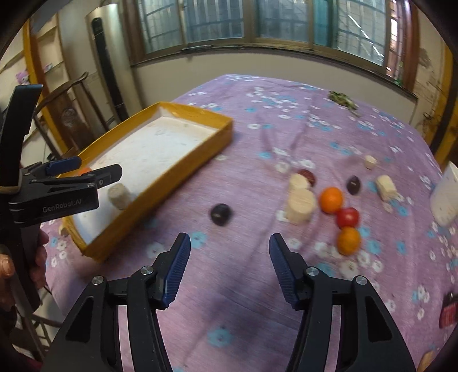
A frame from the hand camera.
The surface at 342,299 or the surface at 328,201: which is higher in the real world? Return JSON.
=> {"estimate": "surface at 342,299"}
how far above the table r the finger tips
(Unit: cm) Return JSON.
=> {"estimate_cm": 5.9}
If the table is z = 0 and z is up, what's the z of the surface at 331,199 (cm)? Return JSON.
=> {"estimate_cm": 2.3}
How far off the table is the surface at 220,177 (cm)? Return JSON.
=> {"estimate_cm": 0.0}
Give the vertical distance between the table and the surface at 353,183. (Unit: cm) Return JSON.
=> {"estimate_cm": 1.6}
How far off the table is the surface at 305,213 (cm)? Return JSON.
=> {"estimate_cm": 2.3}
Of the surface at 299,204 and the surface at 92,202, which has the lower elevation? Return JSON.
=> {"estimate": "surface at 299,204"}
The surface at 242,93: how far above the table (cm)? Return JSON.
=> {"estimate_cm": 0.0}
